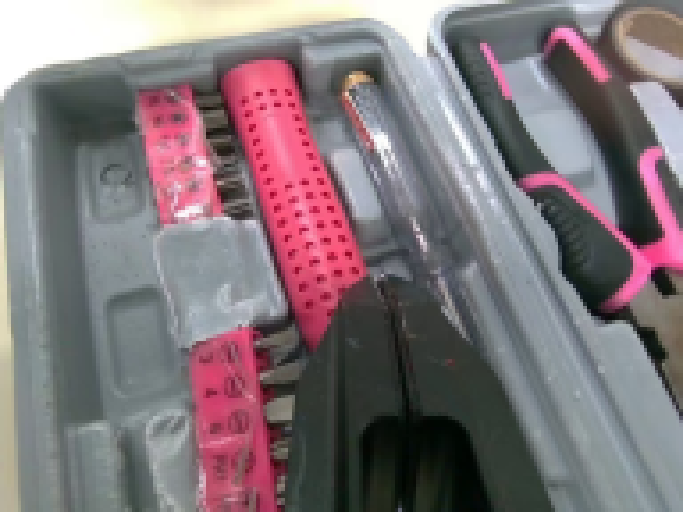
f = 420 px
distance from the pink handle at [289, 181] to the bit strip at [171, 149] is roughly 0.04 m
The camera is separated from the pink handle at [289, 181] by 0.11 m.
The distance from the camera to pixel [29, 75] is 0.11 m.
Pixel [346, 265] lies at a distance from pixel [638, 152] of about 0.10 m.
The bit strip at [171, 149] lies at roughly 0.12 m from the camera.
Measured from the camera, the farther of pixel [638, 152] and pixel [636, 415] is pixel [638, 152].
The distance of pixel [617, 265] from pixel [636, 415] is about 0.04 m.
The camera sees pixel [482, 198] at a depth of 0.12 m.
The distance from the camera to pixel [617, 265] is 0.11 m.
